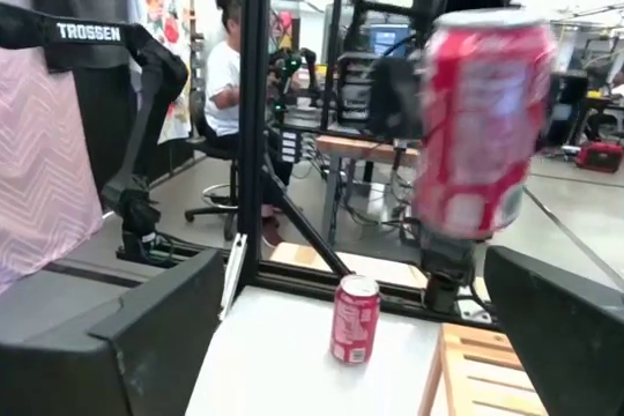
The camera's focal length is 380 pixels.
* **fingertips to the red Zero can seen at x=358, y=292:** 0.420m.
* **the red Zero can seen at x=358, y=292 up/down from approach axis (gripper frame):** 0.233m down.
